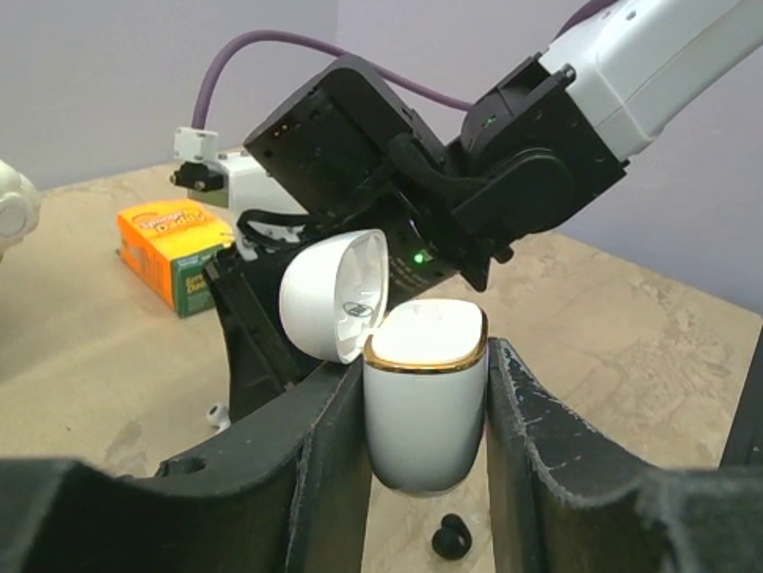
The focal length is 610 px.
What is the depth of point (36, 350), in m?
0.44
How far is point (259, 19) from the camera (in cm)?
80.6
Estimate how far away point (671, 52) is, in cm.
26.6
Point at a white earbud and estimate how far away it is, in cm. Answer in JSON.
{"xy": [220, 413], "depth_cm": 41.3}
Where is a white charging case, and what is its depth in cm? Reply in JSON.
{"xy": [426, 350], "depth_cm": 11.1}
